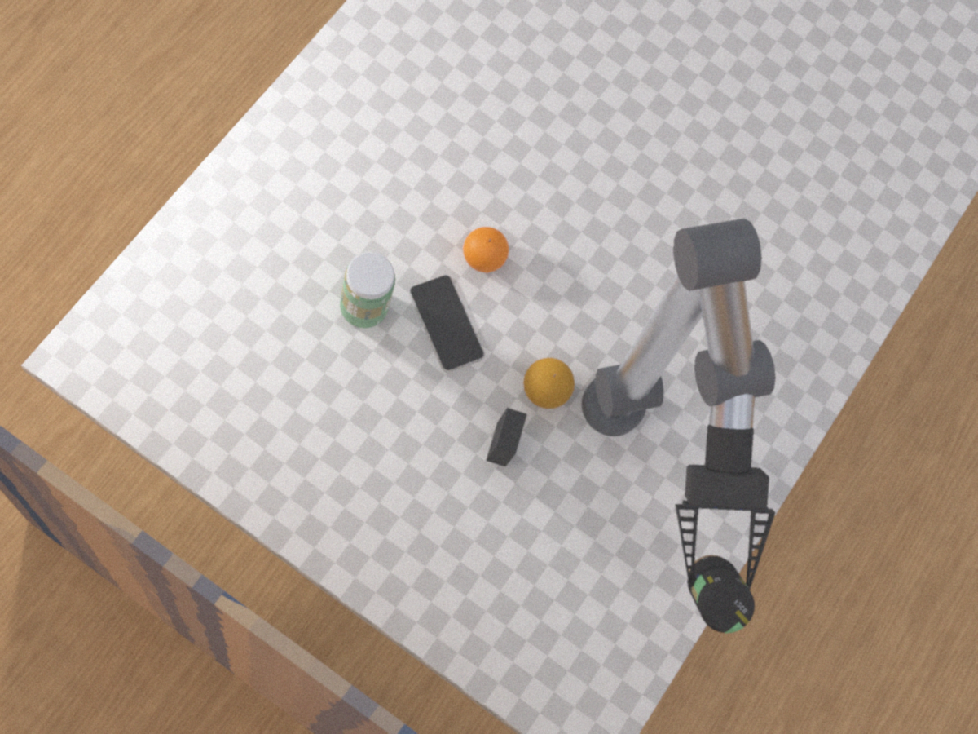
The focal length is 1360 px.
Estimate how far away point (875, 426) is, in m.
2.995
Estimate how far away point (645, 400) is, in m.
2.033
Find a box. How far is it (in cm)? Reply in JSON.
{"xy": [506, 437], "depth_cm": 202.3}
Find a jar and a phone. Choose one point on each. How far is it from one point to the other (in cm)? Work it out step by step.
Jar: pixel (721, 594), depth: about 176.5 cm
Phone: pixel (446, 323), depth: about 215.1 cm
Difference across the image: about 51.9 cm
Depth difference = 215.1 - 176.5 = 38.6 cm
Straight-line distance = sqrt(difference across the image^2 + depth difference^2) = sqrt(51.9^2 + 38.6^2) = 64.7 cm
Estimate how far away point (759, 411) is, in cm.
220.1
